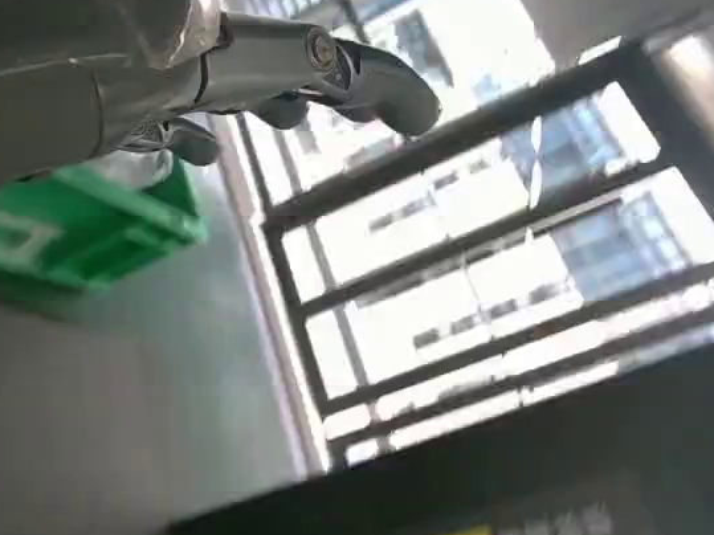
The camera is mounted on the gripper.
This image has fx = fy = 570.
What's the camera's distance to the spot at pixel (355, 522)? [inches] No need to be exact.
The camera is 13in from the spot at pixel (355, 522).
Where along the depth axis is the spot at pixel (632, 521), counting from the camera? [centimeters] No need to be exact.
Looks like 29cm.
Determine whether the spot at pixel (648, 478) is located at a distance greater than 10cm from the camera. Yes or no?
yes
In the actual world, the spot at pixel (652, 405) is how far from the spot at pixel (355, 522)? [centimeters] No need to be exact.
Straight line: 17cm.
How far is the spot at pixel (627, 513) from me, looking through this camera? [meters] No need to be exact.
I'd estimate 0.29m.
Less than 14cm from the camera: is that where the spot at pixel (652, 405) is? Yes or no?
no
